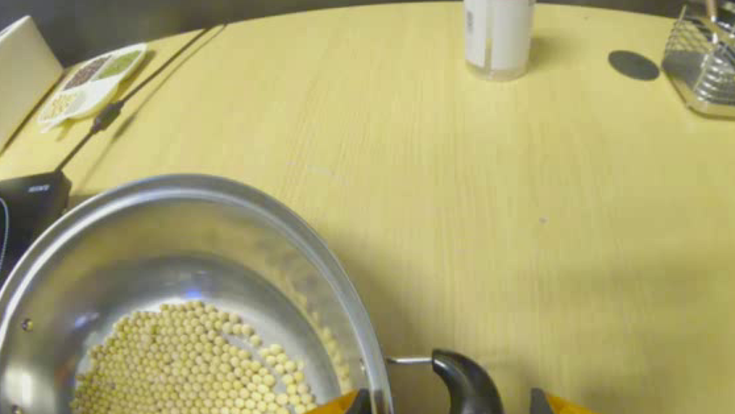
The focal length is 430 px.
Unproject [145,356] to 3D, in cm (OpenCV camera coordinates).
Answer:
(-15.6, 10.8, 24.2)

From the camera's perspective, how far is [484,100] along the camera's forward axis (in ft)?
1.117

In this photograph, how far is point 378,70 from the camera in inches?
15.49

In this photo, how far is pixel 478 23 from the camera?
1.033ft

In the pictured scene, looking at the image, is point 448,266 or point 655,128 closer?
point 448,266

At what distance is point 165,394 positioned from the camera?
22.4 centimetres

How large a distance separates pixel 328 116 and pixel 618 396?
0.322m

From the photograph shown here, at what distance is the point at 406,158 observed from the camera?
31.3cm

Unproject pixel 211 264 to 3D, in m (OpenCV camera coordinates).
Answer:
(-0.098, 0.038, 0.249)

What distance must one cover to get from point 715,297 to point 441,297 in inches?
7.17

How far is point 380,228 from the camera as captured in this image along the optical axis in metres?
0.278

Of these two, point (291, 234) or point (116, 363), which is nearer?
point (291, 234)

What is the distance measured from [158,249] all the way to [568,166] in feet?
0.955

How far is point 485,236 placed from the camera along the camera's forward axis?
259 mm

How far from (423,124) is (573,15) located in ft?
0.948

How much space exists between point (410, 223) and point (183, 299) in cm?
16.4

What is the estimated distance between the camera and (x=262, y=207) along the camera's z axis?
202 millimetres

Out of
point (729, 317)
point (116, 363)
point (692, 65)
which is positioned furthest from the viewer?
point (692, 65)

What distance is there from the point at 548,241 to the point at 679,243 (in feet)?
0.314

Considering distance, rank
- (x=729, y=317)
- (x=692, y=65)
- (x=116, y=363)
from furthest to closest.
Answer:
(x=692, y=65)
(x=116, y=363)
(x=729, y=317)

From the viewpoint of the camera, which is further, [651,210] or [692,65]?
[692,65]

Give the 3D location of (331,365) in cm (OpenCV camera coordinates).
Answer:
(-2.1, 8.9, 19.8)

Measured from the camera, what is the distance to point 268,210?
200mm
